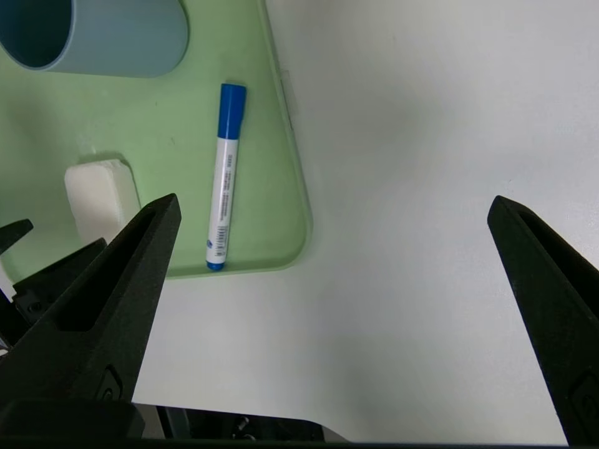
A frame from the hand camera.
how far away is the point at <99, 85> from the camera in this shot
(in mm) Just the number.
347
For this image, determine the depth of the point at <53, 211>. (in mm) Just the number.
408
If I'm looking through this camera, how far away is the point at <43, 131> (mm)? Just the number.
387
